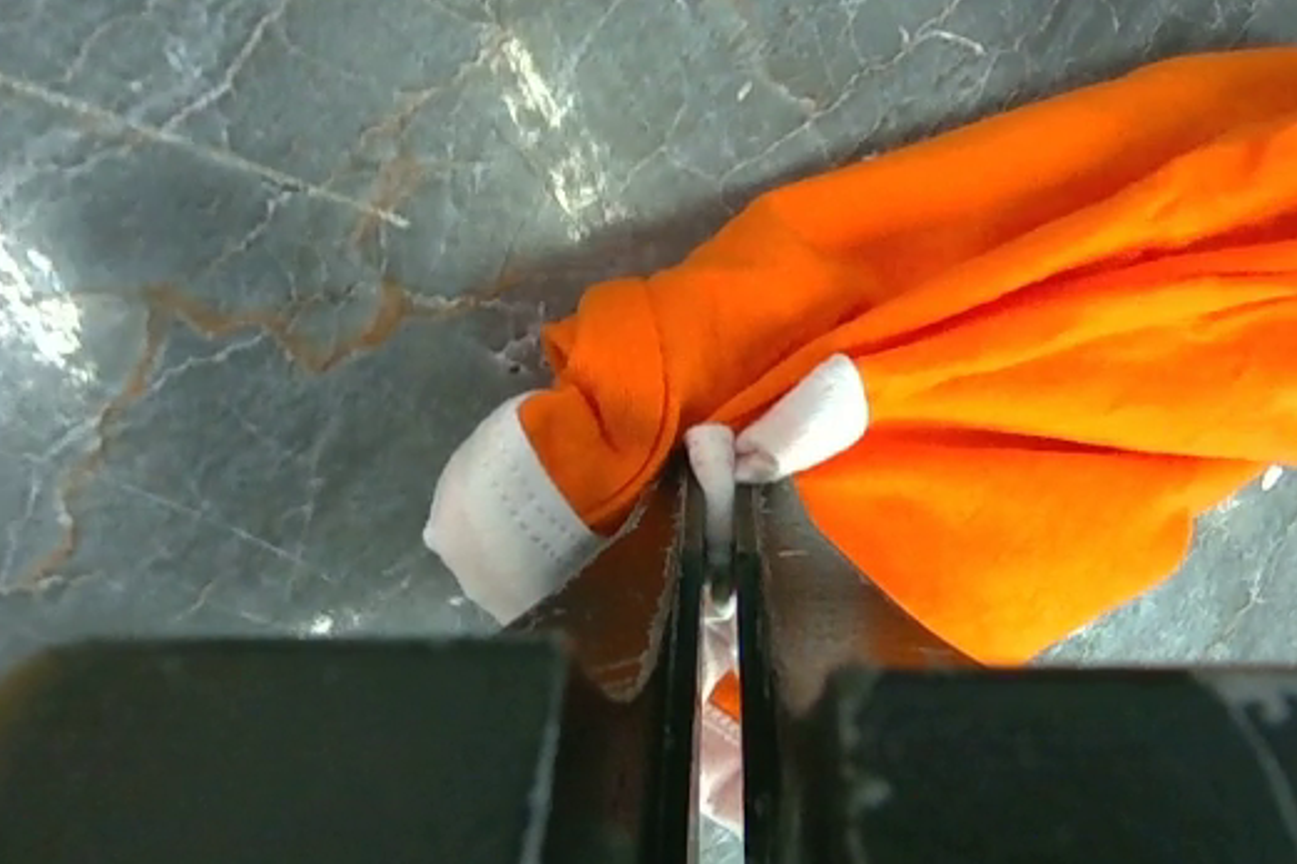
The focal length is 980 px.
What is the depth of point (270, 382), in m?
0.12
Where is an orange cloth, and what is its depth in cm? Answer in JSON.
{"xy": [1114, 297], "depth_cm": 15.6}
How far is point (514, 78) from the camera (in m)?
0.13
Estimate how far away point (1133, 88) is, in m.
0.17
